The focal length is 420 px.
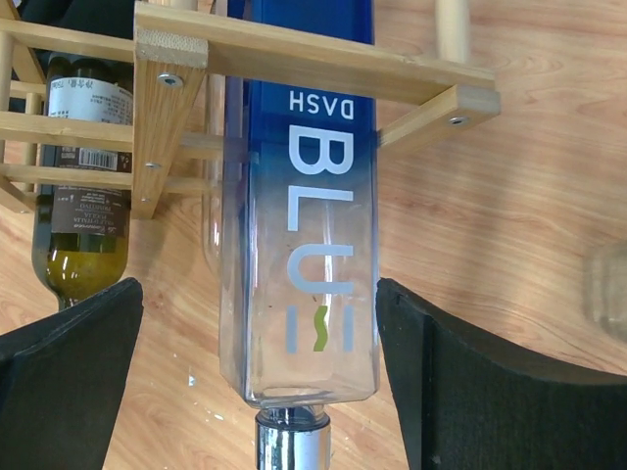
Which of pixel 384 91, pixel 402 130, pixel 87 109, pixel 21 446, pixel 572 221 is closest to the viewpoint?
pixel 21 446

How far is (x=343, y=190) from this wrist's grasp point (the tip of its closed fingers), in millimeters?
55

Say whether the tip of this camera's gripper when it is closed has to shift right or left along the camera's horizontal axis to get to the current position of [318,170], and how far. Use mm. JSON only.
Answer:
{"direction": "right", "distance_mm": 21}

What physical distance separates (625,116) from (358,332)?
239 millimetres

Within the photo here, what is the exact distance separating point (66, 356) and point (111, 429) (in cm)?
3.9

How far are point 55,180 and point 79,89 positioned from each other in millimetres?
83

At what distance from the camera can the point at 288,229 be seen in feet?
0.546

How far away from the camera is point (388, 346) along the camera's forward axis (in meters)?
0.134

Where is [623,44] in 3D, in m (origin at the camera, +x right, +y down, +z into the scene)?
(0.198, -0.122, 0.286)

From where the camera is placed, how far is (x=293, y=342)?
0.164m

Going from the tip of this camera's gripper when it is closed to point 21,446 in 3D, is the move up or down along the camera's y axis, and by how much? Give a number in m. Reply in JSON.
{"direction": "down", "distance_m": 0.021}

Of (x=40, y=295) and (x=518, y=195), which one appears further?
(x=40, y=295)

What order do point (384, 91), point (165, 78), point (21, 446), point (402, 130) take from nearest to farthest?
point (21, 446) → point (165, 78) → point (384, 91) → point (402, 130)

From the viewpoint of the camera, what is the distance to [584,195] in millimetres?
285

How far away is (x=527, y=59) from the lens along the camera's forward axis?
0.306 m

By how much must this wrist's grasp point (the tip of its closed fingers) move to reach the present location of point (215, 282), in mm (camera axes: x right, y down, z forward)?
(-71, 25, 233)

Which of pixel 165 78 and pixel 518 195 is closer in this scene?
pixel 165 78

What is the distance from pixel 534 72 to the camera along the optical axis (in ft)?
0.996

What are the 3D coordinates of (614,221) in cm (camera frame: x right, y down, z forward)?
(18.6, -0.8, 27.8)

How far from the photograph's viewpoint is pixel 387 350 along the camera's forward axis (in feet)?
0.447

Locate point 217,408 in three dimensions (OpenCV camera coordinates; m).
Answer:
(-0.086, 0.154, 0.366)

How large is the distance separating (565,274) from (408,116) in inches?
7.05

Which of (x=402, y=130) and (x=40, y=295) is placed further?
(x=40, y=295)

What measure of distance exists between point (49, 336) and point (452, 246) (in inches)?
10.77

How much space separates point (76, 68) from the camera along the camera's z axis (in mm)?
318

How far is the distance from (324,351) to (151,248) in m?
0.300

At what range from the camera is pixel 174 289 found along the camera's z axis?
39.7cm
